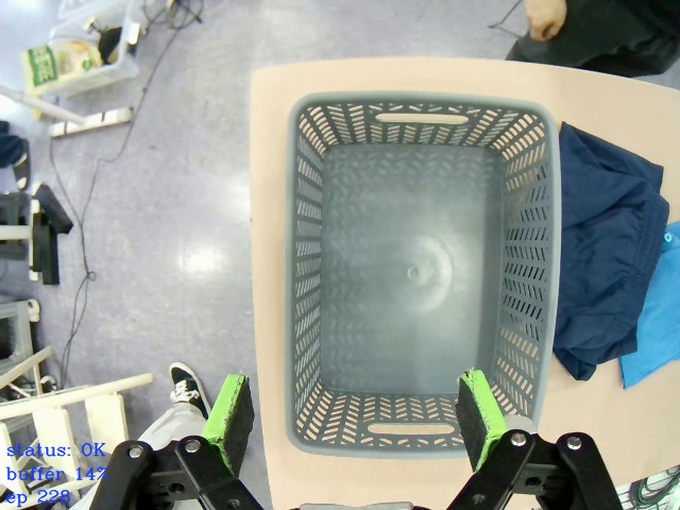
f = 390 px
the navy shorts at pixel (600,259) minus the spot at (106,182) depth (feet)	-3.3
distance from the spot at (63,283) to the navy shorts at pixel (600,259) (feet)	6.0
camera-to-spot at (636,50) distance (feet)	1.5
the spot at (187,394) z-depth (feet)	4.1
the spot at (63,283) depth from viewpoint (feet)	4.6
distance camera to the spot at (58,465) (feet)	3.5
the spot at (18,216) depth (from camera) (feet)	4.5
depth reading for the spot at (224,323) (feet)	4.3
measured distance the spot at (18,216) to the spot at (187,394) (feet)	3.9
